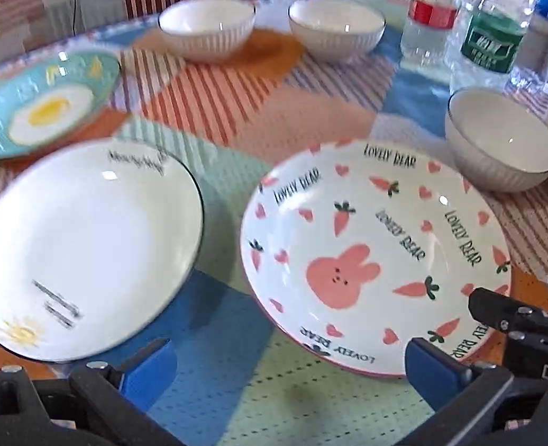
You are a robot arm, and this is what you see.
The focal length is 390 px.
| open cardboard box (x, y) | not in frame |
| closer one (point (430, 171), point (140, 287)) | point (140, 287) |
| point (361, 438) camera depth (cm) | 21.4 |
| can see the rabbit plate | yes |
| pixel of the white plate | (87, 252) |
